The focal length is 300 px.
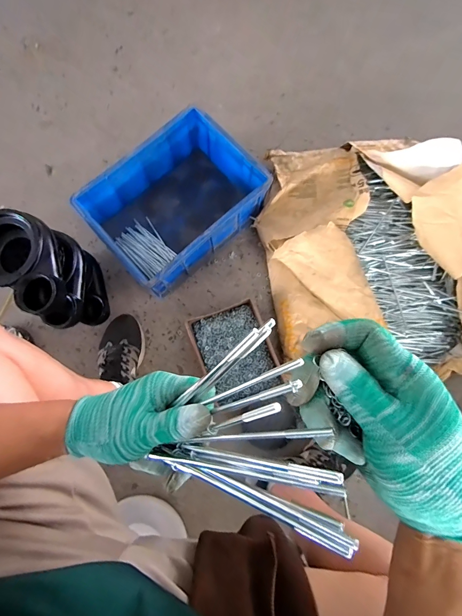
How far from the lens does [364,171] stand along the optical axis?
2.592 feet

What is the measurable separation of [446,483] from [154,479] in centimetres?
71.2

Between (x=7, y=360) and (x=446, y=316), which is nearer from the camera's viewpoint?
(x=7, y=360)

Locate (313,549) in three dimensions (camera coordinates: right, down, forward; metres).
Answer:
(0.124, 0.361, 0.454)

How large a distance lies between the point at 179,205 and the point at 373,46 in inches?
34.74

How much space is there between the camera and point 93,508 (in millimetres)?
418

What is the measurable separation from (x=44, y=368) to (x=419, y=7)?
58.97 inches

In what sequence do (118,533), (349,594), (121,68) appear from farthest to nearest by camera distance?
(121,68), (118,533), (349,594)

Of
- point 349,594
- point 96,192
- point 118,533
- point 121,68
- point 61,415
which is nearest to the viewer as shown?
point 61,415

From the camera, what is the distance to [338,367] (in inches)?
8.04

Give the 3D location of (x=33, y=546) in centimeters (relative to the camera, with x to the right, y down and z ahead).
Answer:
(-21.6, 26.1, 33.1)

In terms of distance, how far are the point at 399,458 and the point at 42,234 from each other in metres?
0.64

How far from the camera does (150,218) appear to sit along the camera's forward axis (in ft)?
2.79

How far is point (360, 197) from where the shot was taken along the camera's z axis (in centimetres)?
75.1

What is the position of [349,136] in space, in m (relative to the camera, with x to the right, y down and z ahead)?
(0.354, -0.510, 0.901)

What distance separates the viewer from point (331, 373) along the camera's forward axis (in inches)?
8.11

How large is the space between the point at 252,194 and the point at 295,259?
0.624ft

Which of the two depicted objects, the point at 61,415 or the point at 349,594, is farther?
the point at 349,594

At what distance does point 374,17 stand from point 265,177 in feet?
2.69

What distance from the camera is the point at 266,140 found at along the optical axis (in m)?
0.89

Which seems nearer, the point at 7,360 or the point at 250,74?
the point at 7,360

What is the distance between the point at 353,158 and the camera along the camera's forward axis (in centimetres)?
78.4

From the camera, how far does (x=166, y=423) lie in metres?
0.24
